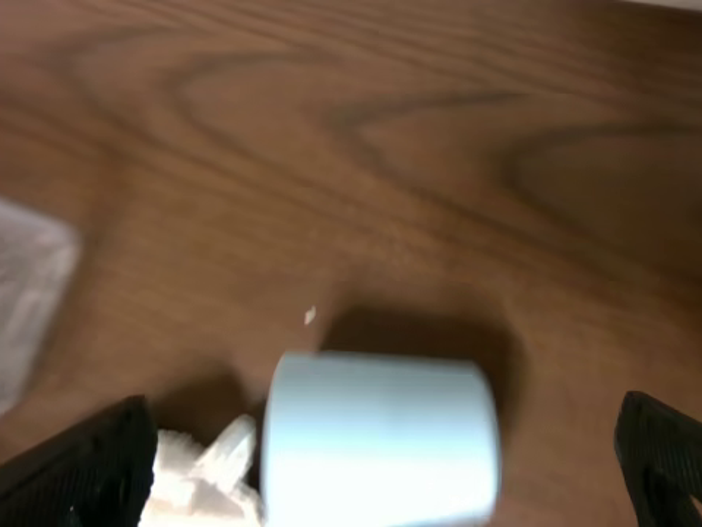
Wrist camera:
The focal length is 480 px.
[INFO] closer to camera (the spot at (385, 50) vs the spot at (633, 284)): spot at (633, 284)
[INFO] closer to camera (the spot at (89, 321) vs the spot at (547, 215)): spot at (547, 215)
[INFO] true distance the spot at (633, 284) to the spot at (557, 139) (centimetres): 8.2
[INFO] sensor-to-spot at (557, 139) distance (centimetres): 24.0
[INFO] the spot at (511, 413) depth estimate (centimetres): 22.2
